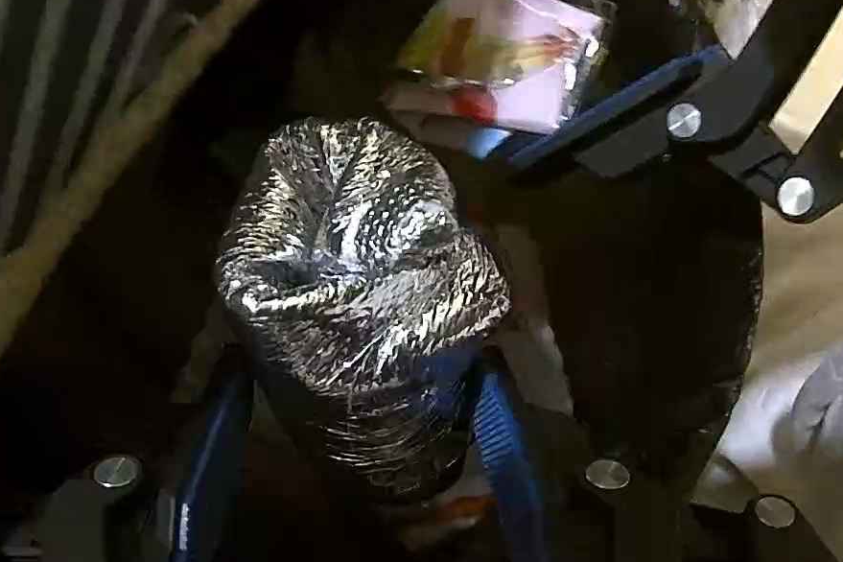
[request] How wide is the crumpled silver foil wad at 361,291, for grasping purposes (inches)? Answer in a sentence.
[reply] The crumpled silver foil wad at 361,291 is approximately 1.7 inches in width.
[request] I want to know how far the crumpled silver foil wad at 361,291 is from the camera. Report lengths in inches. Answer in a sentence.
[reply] The camera is separated from the crumpled silver foil wad at 361,291 by 3.5 inches.
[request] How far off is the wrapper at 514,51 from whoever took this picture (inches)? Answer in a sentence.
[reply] The image puts the wrapper at 514,51 at a depth of 5.7 inches.
